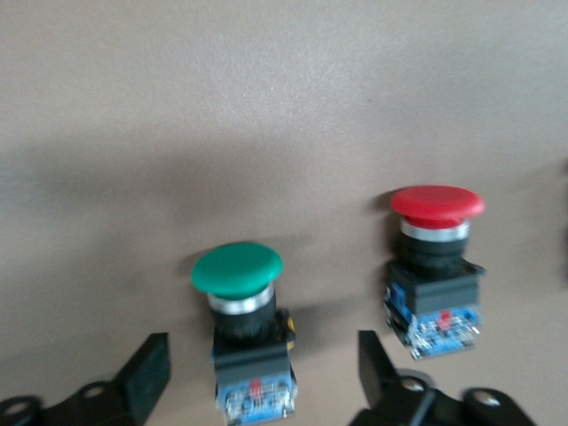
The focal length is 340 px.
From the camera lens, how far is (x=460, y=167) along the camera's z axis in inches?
6.59

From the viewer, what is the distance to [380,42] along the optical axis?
0.478ft

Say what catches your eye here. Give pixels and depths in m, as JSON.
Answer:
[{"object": "green button", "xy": [238, 271], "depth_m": 0.138}, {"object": "red-capped button", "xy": [437, 206], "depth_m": 0.141}]

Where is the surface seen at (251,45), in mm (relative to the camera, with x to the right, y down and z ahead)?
(-14, -68, 137)

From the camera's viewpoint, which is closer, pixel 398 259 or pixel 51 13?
pixel 51 13

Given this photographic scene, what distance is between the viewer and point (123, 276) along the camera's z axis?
0.496ft

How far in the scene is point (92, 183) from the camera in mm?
139

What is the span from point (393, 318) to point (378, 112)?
100mm

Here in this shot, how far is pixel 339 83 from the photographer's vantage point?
0.482 ft

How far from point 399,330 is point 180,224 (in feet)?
0.377

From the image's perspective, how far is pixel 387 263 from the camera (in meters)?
0.173

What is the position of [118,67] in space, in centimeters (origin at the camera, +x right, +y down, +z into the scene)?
(-6.4, -5.6, 13.1)

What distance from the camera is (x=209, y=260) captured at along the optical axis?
0.147m

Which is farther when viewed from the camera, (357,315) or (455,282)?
(357,315)

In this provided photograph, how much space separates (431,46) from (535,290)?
0.488 feet

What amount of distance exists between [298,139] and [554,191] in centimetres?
14.2

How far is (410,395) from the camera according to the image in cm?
10.0

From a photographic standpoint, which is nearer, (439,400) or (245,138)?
(439,400)
